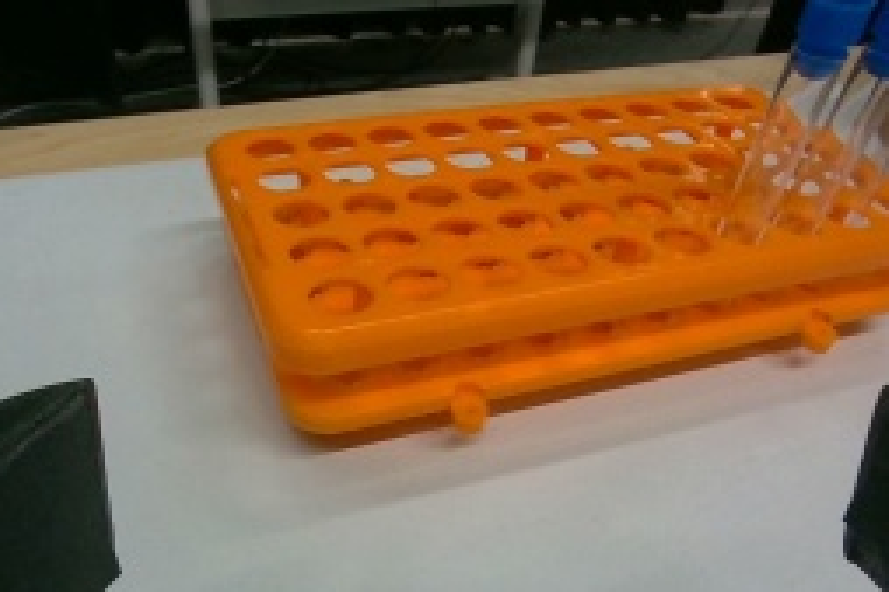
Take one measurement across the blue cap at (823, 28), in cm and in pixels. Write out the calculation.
True span ≈ 1.5 cm
Edges: (799, 20), (855, 40)
Apparent span = sqrt((855 - 799)^2 + (40 - 20)^2) = 59 px
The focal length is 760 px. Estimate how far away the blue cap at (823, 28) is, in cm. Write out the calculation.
Depth = focal length * true span / apparent span = 760 * 1.5 / 59 = 19.3 cm
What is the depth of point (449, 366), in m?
0.23
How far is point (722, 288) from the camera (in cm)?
23.9
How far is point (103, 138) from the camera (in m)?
0.41
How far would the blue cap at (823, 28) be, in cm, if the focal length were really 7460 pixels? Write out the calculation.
Depth = focal length * true span / apparent span = 7460 * 1.5 / 59 = 189.7 cm
